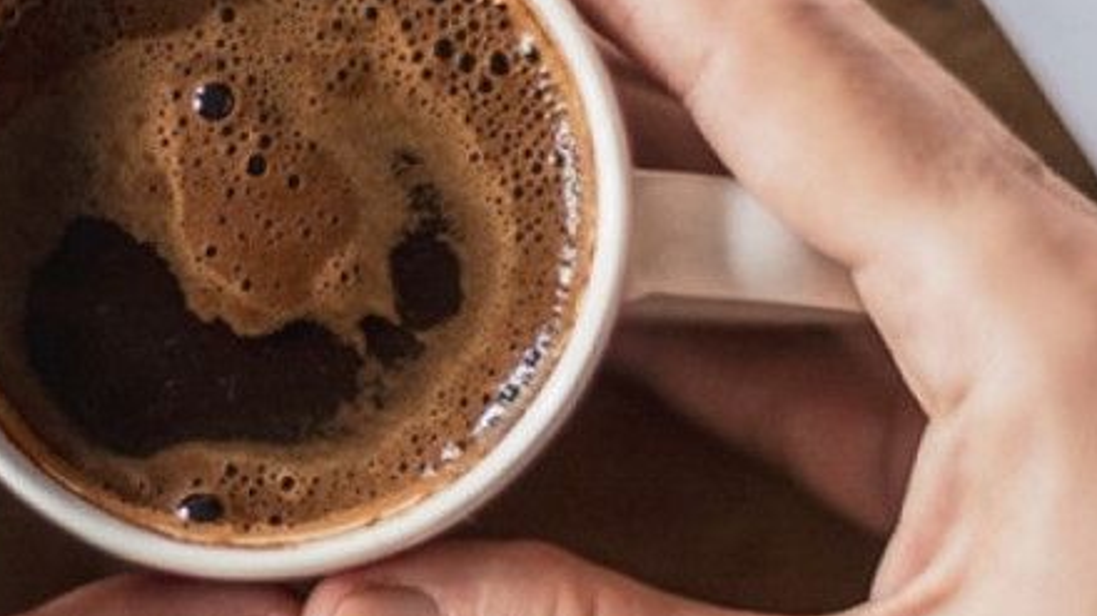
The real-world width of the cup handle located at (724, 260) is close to 1.5 centimetres.
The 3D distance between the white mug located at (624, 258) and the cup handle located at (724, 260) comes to 1.4 centimetres.
